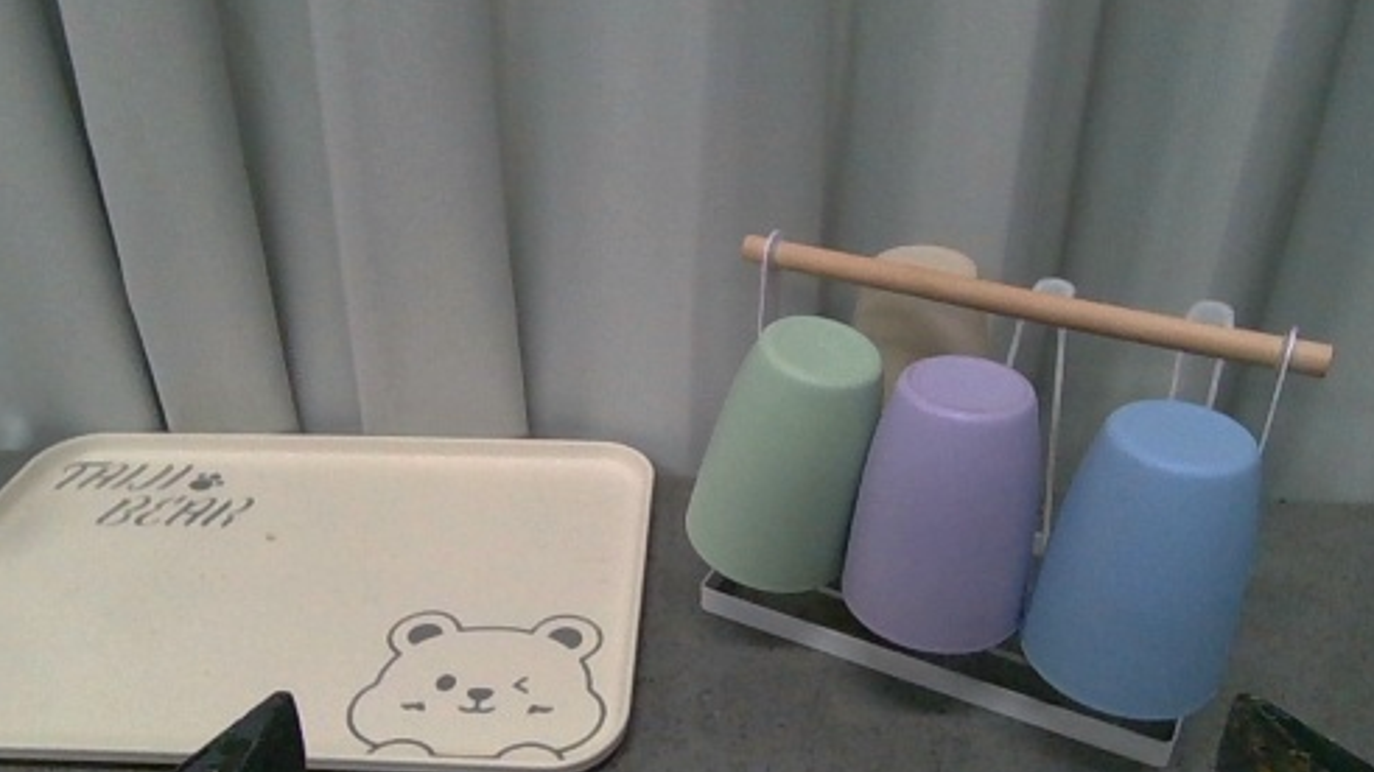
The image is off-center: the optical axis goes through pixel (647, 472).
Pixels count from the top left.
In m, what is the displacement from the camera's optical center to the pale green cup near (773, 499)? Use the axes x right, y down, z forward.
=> [0.054, 0.012, 0.482]
